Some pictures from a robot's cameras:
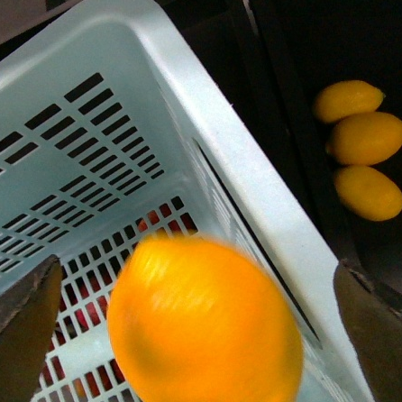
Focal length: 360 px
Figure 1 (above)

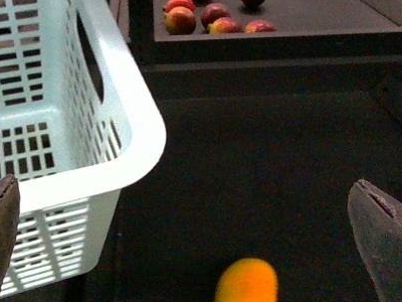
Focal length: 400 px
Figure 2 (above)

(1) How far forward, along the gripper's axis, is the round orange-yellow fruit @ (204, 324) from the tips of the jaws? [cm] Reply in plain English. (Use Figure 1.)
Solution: About 1.1 centimetres along the axis.
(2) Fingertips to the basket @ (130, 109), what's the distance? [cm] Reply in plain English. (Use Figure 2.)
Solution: About 13.0 centimetres from the basket @ (130, 109).
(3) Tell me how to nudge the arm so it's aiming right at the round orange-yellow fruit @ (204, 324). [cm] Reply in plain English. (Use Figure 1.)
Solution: 0.5 centimetres to the right and 3.6 centimetres down.
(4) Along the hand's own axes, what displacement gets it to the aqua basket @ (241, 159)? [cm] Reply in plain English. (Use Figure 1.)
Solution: Approximately 2.0 centimetres to the right, 1.1 centimetres up and 4.9 centimetres forward.
